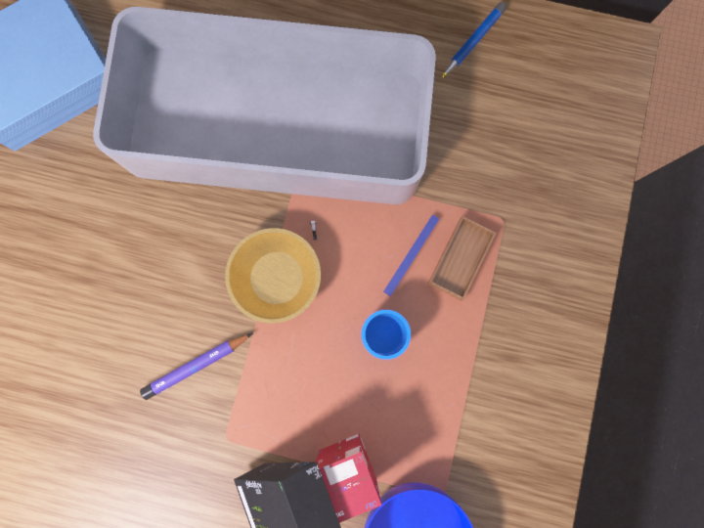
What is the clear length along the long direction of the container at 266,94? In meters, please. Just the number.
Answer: 0.35
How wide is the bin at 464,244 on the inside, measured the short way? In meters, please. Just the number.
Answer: 0.04
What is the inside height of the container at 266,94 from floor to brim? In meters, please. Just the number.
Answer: 0.08
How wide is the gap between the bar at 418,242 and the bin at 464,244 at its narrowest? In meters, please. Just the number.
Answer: 0.02
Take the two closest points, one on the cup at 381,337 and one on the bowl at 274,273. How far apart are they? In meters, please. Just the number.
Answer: 0.06
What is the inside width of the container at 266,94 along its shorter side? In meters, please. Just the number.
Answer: 0.16
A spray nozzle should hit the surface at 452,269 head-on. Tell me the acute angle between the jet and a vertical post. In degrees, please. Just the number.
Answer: 0
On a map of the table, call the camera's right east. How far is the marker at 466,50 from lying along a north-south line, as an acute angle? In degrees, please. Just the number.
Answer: 38
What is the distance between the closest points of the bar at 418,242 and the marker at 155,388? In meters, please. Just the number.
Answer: 0.16
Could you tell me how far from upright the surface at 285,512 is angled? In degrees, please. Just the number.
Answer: 33
